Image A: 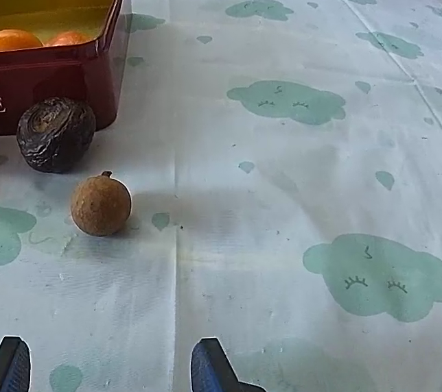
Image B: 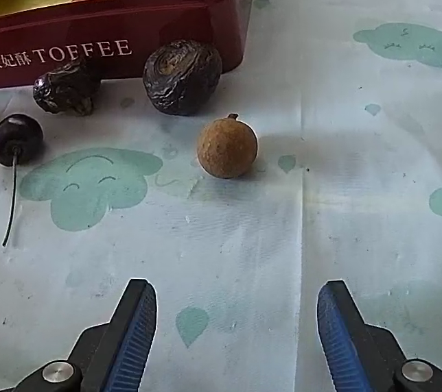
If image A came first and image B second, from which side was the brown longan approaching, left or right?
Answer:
Left
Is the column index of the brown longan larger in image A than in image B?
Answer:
No
